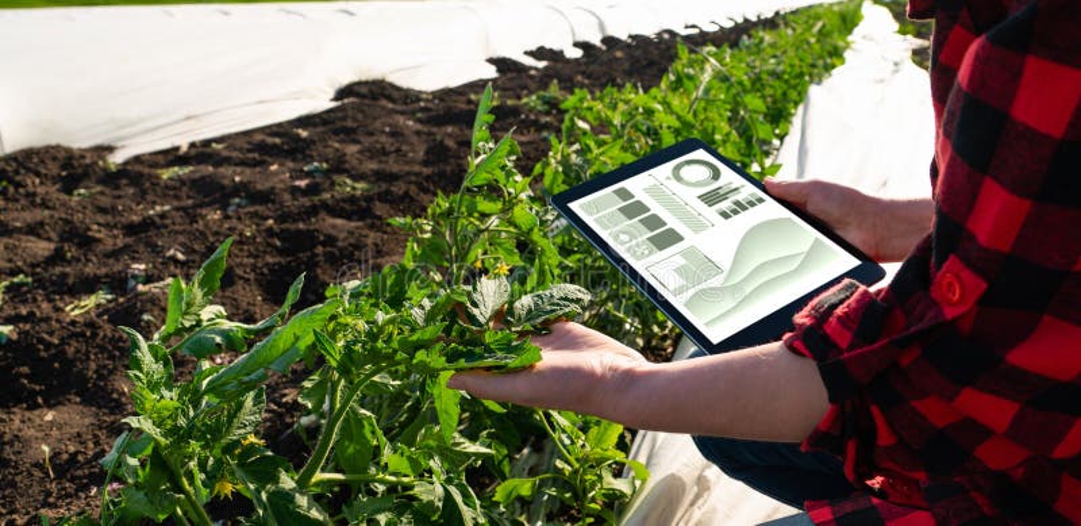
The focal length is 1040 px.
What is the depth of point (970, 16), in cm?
54.2
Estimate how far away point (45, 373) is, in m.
1.06
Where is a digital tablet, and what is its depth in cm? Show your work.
Location: (712, 245)
Edge pixels: (566, 191), (877, 280)
Apparent size = sqrt((877 - 566)^2 + (280 - 191)^2) = 323 px
True size ≈ 25.0 cm
Depth = focal length * true size / apparent size = 1040 * 25.0 / 323 = 80.5 cm
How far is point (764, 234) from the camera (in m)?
0.82
